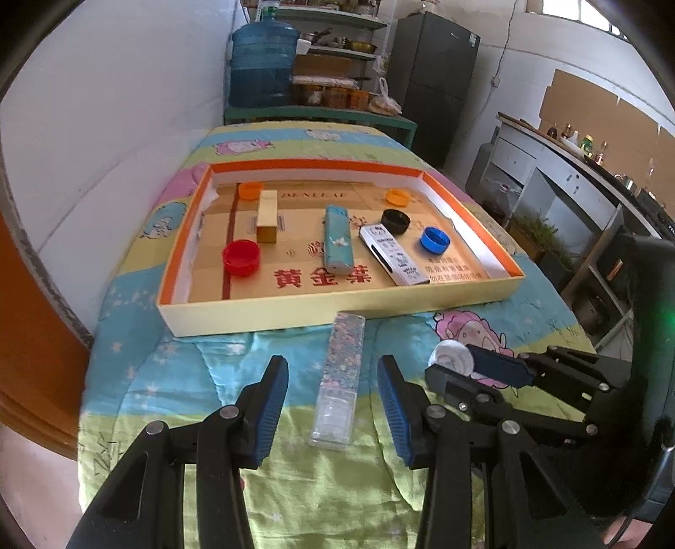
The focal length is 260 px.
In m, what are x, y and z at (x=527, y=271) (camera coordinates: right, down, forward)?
(0.256, -0.030, 0.273)

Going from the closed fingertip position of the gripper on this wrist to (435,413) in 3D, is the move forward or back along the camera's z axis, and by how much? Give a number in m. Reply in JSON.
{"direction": "back", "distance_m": 0.056}

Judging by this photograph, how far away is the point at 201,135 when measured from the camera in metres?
0.480

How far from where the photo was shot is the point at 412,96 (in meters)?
1.504

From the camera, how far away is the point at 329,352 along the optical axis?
0.142 meters

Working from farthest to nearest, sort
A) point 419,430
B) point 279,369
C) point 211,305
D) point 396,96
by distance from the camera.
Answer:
point 396,96 → point 211,305 → point 279,369 → point 419,430

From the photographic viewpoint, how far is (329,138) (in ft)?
1.699

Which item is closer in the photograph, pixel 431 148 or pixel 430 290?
pixel 430 290

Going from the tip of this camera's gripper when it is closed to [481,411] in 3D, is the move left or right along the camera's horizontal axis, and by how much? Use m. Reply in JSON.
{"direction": "right", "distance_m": 0.068}

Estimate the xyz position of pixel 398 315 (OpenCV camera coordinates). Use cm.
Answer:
(4.7, 1.6, 18.9)

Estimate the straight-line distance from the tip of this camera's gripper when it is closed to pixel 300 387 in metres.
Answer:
0.030

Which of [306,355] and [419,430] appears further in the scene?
[306,355]

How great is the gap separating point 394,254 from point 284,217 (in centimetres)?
11.1

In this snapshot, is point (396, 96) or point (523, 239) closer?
point (523, 239)

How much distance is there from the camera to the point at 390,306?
17.5 centimetres

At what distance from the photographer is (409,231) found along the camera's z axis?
265mm

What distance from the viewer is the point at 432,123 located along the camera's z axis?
171.2cm

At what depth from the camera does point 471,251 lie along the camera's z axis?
0.883 ft

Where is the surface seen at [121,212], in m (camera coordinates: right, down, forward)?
(-0.219, -0.084, 0.188)

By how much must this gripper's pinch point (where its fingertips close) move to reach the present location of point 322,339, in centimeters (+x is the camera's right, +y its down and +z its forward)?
(-0.8, -0.5, 3.5)

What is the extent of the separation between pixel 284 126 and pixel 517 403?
28.84 inches

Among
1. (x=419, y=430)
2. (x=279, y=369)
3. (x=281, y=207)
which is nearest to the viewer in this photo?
(x=419, y=430)

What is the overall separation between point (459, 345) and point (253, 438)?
0.473 feet

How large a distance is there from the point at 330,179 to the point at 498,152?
1408 mm

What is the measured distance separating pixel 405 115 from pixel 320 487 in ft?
7.252

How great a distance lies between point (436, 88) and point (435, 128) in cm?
37.0

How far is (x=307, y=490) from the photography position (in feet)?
0.339
